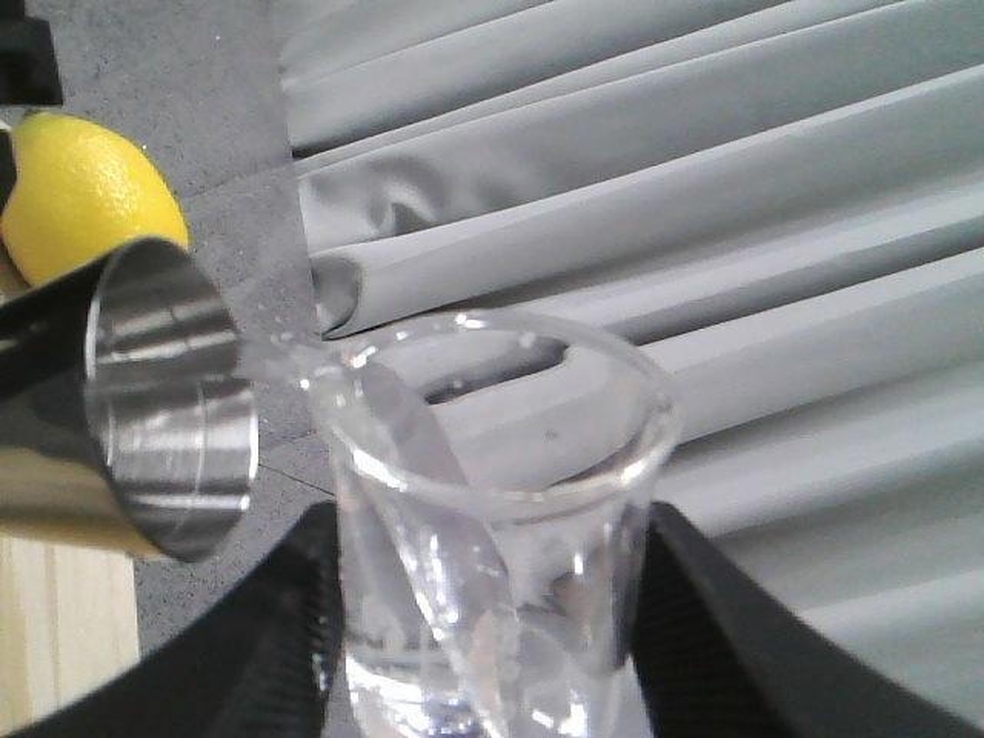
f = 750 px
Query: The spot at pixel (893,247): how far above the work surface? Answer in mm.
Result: 491
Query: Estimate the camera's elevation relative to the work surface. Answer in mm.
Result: 206
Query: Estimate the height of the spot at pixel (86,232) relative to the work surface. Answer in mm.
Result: 53
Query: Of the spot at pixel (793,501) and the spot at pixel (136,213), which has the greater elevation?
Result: spot at pixel (793,501)
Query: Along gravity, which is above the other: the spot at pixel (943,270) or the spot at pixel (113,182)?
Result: spot at pixel (943,270)
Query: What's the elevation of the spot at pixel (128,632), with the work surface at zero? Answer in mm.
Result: 0
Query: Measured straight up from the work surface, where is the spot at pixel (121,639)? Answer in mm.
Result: 0
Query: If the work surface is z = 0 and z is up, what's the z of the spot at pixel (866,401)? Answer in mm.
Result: 439
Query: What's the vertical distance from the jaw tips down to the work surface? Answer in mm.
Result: 189
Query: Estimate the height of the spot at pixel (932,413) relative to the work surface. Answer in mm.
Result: 472
